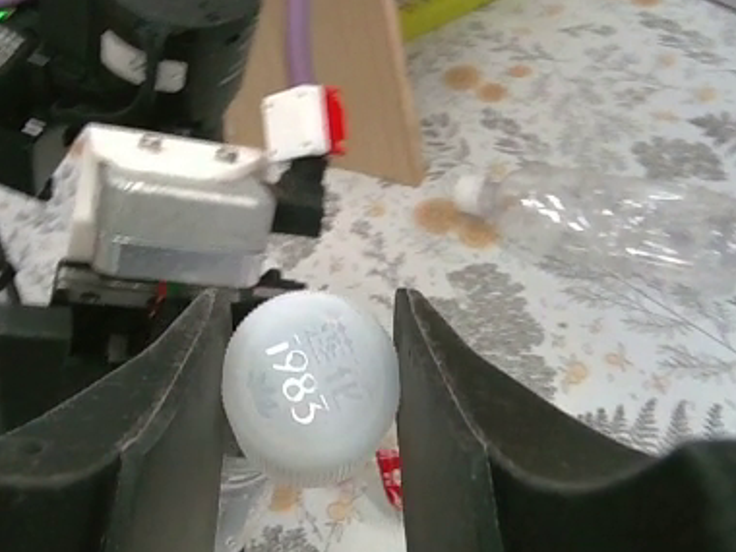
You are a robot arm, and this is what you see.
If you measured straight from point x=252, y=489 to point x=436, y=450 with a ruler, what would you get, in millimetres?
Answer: 180mm.
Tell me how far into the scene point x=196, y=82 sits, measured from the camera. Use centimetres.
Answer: 24.3cm.
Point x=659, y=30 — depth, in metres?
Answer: 0.730m.
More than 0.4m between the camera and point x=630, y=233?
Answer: Yes.
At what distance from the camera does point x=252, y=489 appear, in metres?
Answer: 0.259m.
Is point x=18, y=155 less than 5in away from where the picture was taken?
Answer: No.
